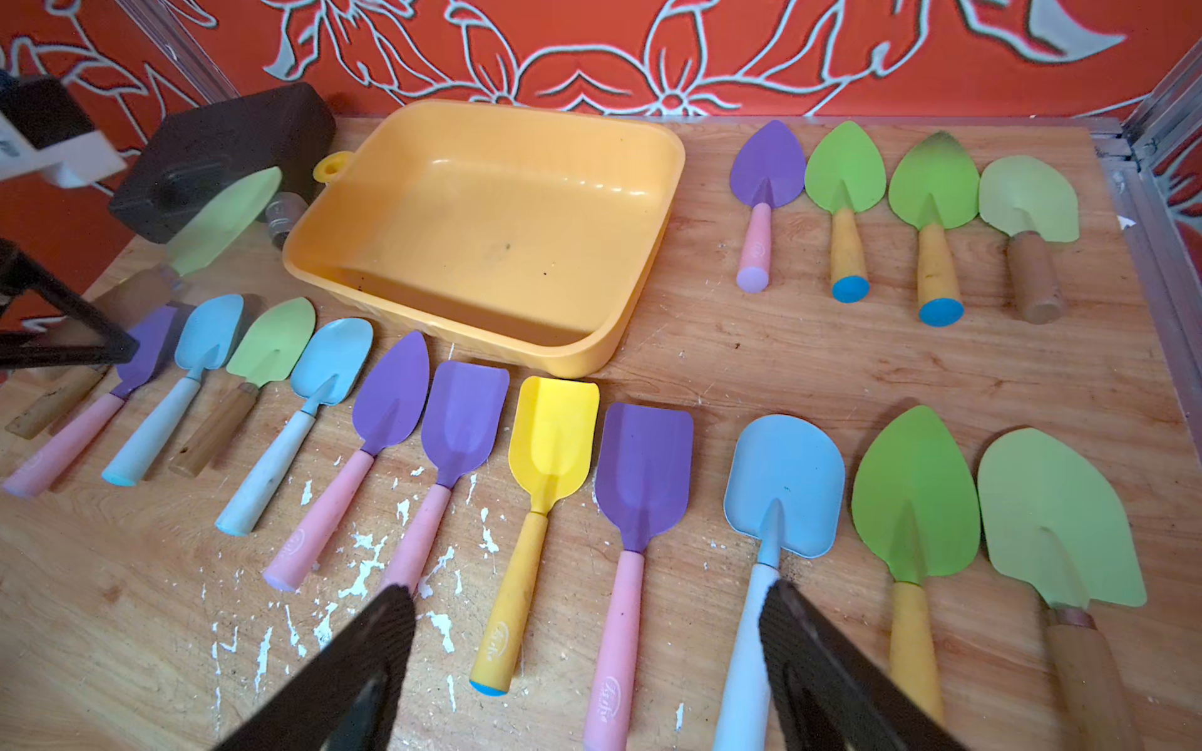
[request] Take the yellow shovel seen at x=557, y=405 as the reference point: in the frame, is the purple shovel seen at x=770, y=163 up or down from it?
[reply] up
[request] Is the width of the green blade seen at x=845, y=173 greater than 6.2 centimetres? Reply YES or NO.
[reply] YES.
[request] In this wrist-camera shot, is the yellow shovel seen at x=557, y=405 to the right or the left of the green blade?
[reply] left
[request] Against the purple shovel seen at x=770, y=163, is the yellow shovel seen at x=557, y=405 positioned right or left in this shot?
[reply] left
[request] To get to the green blade, does the yellow shovel seen at x=557, y=405 need to travel up or down in the frame?
[reply] up
